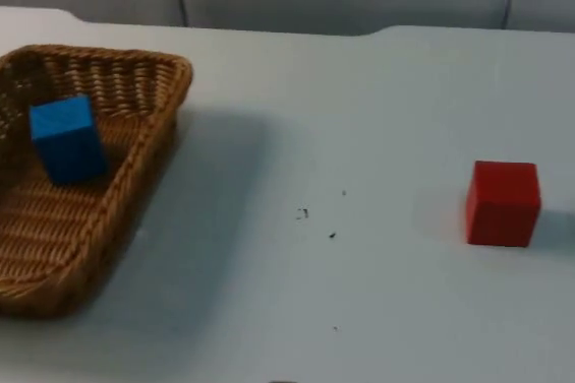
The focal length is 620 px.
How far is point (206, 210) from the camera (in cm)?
54.9
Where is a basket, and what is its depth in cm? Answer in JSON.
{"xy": [153, 132], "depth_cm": 51.7}
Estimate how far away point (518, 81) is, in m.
0.666
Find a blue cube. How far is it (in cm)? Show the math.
Pixel: (66, 138)
Edges: (56, 100), (77, 182)
Size in pixels = √((77 − 56)² + (182 − 100)²) = 85 px
Real size ≈ 7.2 cm
Depth = focal length × real size ÷ size in pixels = 620 × 7.2 ÷ 85 = 52.5 cm
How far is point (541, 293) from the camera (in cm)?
47.9
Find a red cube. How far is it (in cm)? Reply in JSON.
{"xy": [504, 202], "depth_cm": 47.6}
